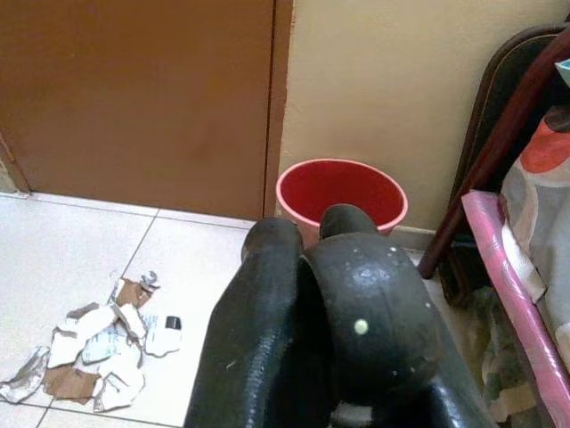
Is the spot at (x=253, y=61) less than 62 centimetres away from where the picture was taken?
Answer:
Nope.
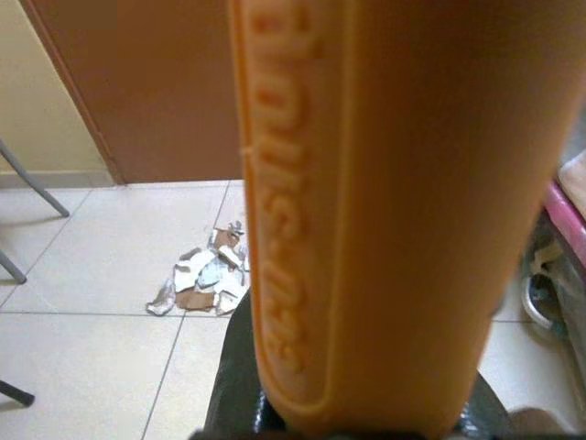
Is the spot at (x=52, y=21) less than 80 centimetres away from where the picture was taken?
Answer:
Nope.
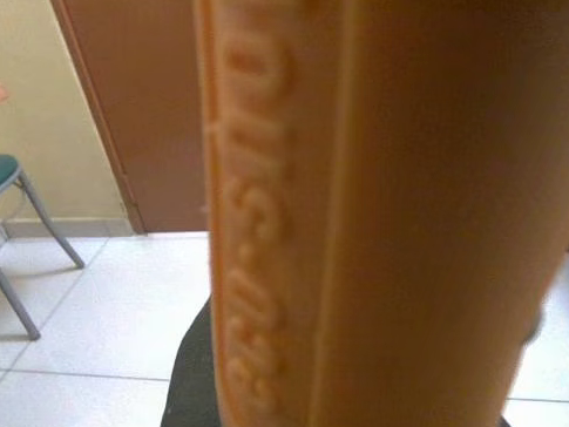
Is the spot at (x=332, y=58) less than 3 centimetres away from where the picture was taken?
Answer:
Nope.
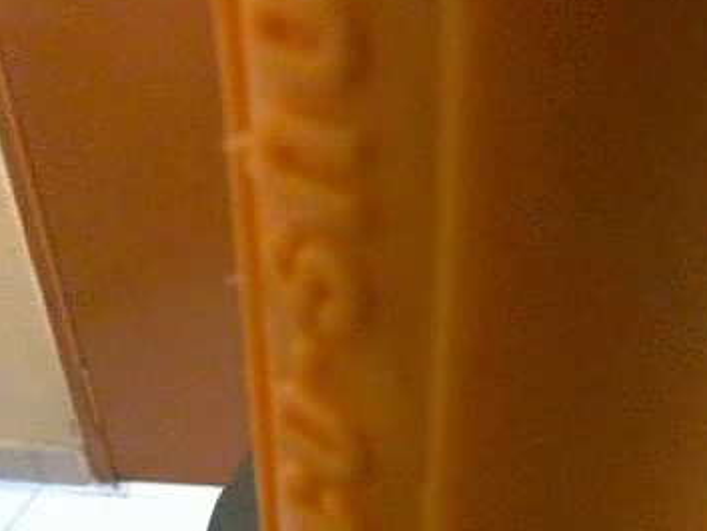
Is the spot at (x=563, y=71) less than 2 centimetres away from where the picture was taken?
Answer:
Nope.
